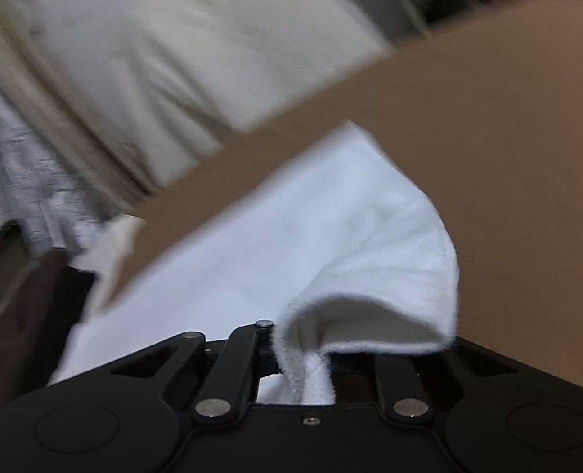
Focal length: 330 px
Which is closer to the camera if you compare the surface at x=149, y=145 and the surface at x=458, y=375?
the surface at x=458, y=375
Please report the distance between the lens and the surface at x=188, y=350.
8.5 cm
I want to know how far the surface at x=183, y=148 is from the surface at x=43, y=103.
79.2 cm
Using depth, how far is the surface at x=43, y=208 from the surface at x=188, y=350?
142.5 cm
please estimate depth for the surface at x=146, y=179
139.7 cm
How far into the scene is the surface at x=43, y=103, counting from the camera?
107.7 cm
